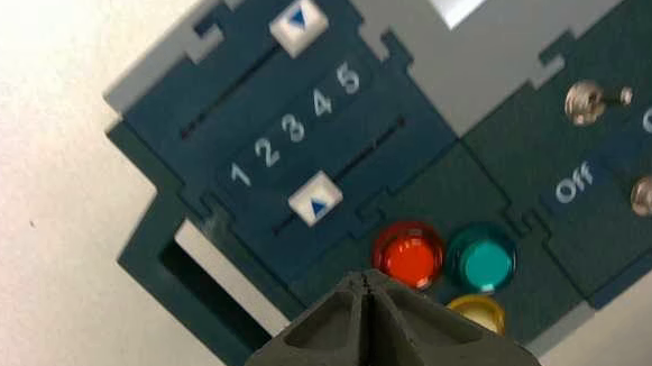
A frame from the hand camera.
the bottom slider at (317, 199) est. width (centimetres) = 2.0
